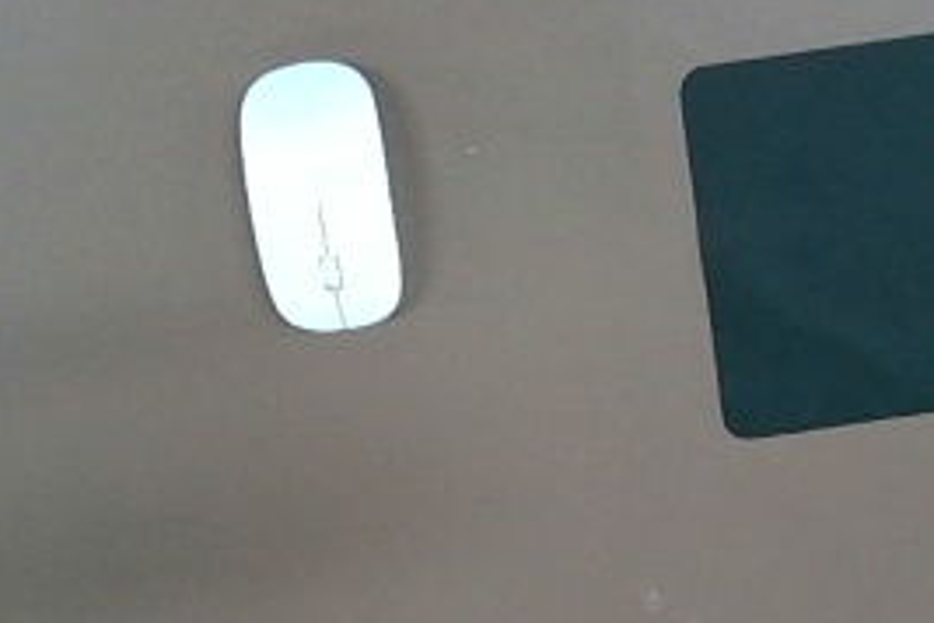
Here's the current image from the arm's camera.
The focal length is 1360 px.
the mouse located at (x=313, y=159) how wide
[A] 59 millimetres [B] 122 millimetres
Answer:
[A] 59 millimetres
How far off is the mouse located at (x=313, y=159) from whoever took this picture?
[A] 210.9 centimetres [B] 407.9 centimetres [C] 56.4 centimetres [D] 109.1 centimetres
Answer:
[C] 56.4 centimetres
